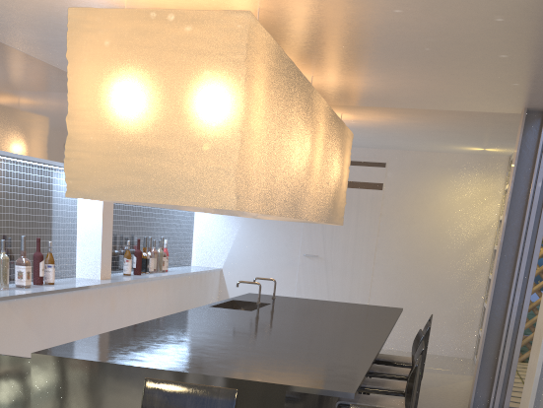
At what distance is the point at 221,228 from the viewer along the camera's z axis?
18.9 feet

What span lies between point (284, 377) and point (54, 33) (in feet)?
4.58

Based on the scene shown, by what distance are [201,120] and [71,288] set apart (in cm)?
151

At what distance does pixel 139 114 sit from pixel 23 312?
1.18 meters

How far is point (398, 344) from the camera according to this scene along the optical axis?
549 centimetres

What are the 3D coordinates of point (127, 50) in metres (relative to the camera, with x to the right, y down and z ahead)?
(-0.34, -0.33, 2.11)

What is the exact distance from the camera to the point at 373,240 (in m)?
5.55

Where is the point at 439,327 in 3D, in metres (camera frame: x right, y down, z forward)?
(1.10, 0.79, 5.44)

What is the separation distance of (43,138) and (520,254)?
194 centimetres

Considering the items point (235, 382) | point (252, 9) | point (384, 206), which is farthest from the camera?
point (384, 206)

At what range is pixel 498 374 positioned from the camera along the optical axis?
3.51m

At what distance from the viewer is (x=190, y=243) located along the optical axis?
573cm

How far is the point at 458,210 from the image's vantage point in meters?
5.46

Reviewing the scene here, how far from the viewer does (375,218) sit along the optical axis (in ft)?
18.2

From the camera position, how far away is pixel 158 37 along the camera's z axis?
2.09 metres

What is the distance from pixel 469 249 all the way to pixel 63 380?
387cm

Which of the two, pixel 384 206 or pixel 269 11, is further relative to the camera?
pixel 384 206

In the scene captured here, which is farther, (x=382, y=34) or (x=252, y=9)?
(x=382, y=34)

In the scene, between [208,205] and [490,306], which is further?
[490,306]

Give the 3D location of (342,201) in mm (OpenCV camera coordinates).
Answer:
(336, 5, 4158)

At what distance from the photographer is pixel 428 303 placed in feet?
17.9

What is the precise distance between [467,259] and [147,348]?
140 inches

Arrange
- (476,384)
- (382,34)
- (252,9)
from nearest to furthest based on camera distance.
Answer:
(252,9)
(382,34)
(476,384)
